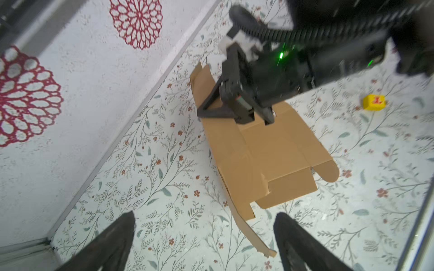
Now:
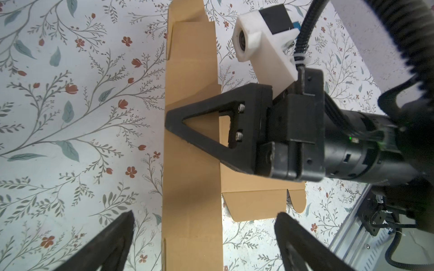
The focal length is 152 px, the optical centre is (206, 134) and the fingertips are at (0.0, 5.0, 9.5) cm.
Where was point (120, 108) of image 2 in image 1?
[180, 160]
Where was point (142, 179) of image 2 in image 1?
[204, 196]
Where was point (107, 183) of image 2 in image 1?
[187, 203]
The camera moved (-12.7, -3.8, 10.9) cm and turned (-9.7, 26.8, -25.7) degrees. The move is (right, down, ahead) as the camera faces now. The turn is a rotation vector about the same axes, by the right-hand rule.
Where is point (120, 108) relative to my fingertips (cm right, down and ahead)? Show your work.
Match in image 1: (180, 160)
Lens distortion: small
Without the rotation = (180, 160) rotated by (9.7, -26.8, 25.7) degrees = (91, 102)
Shift in x = 91 - 120 = -29 px
Pixels from centre = 91 - 206 = -115 px
Depth = (focal length × move right - pixels from centre × move ahead) / shift = (152 × (-12.7) - (-115) × 10.9) / (-29) = (-1930.4 - (-1253.5)) / (-29) = -676.9 / (-29) = 23.3 cm
Right of the camera ≈ -13.0 cm
Down from the camera ≈ -3.7 cm
Offset = (right, down, depth) - fingertips = (-13.0, -3.7, 23.3) - (0.0, 5.0, 9.5) = (-13.0, -8.7, 13.8) cm
Would the fingertips close on that exact spot? no
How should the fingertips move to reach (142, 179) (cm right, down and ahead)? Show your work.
Match in image 1: (204, 196)
Lens distortion: small
Without the rotation = (204, 196) rotated by (9.7, -26.8, 25.7) degrees = (106, 151)
Shift in x = 106 - 142 = -36 px
Pixels from centre = 106 - 206 = -100 px
Depth = (focal length × move right - pixels from centre × move ahead) / shift = (152 × (-12.7) - (-100) × 10.9) / (-36) = (-1930.4 - (-1090)) / (-36) = -840.4 / (-36) = 23.3 cm
Right of the camera ≈ -9.8 cm
Down from the camera ≈ 6.6 cm
Offset = (right, down, depth) - fingertips = (-9.8, 6.6, 23.3) - (0.0, 5.0, 9.5) = (-9.8, 1.6, 13.8) cm
Would the fingertips close on that exact spot? no
